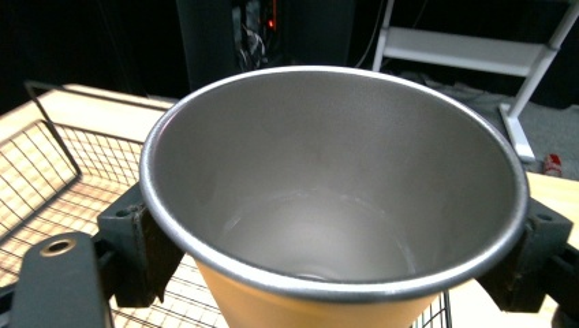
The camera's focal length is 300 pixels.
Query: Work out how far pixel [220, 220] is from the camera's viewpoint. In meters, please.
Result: 0.103
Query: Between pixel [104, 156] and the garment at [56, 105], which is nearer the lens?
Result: garment not visible
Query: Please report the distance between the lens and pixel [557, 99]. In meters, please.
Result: 1.641
